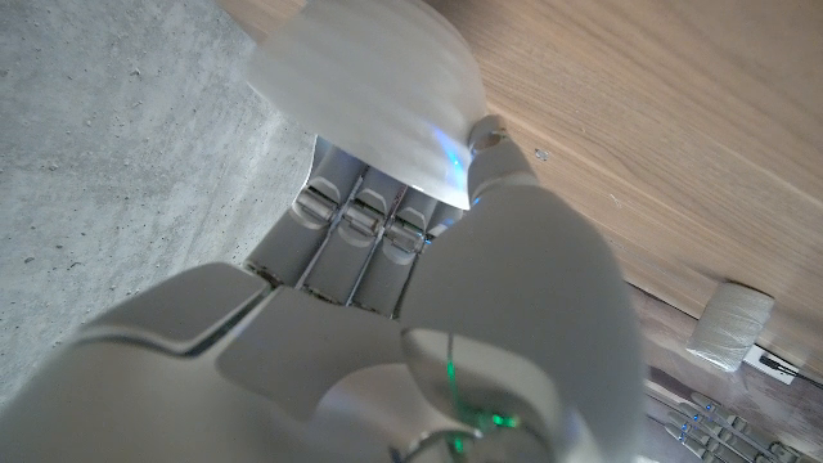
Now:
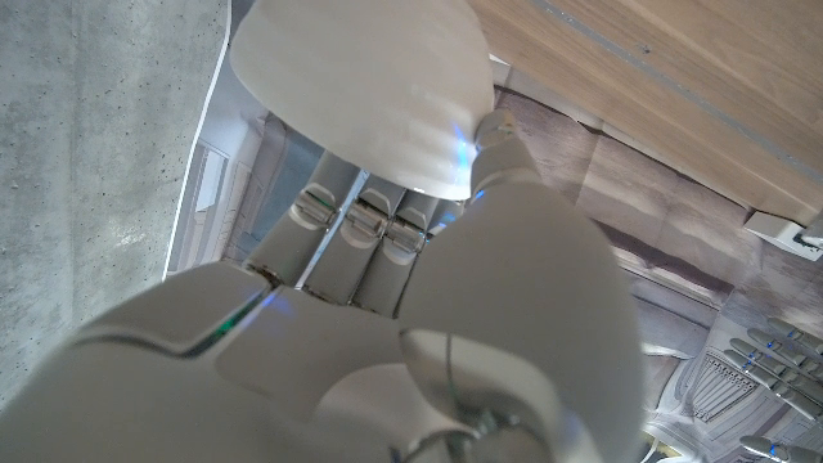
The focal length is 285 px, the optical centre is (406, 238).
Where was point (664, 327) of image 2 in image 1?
[656, 439]
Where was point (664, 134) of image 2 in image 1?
[617, 262]
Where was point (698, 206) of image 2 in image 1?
[668, 322]
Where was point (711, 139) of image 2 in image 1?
[646, 270]
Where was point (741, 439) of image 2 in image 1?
out of view
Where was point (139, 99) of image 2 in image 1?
[237, 210]
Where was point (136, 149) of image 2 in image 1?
[224, 242]
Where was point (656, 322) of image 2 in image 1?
[648, 432]
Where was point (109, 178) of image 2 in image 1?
[203, 261]
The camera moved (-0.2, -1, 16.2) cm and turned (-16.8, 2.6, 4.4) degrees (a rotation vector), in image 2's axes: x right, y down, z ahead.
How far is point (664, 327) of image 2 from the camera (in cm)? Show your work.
Same point in image 1: (656, 439)
Lens distortion: small, but non-square pixels can throw off triangulation
Depth ≈ 72.6 cm
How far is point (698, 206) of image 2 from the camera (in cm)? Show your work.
Same point in image 1: (668, 322)
Lens distortion: small
With the camera's turn undone = (668, 322) rotated by (16.8, -2.6, -4.4) degrees = (640, 216)
Disparity in x = 640 - 698 = -58 px
Pixels from centre = 640 - 406 = 234 px
Depth = (focal length · move right - pixels from centre · move ahead) / disparity = (285 · (-0.2) - 234 · 16.2) / (-58) = (-57 - 3790.8) / (-58) = -3847.8 / (-58) = 66.3 cm
